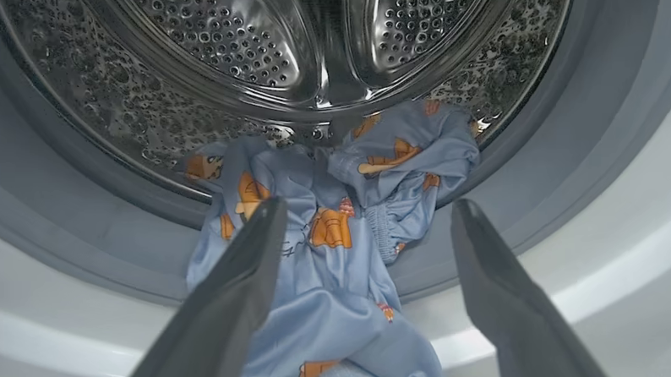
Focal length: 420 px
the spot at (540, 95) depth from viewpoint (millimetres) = 236
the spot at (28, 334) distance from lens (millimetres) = 281
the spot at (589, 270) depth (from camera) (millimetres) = 266
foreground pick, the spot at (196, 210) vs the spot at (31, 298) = spot at (31, 298)
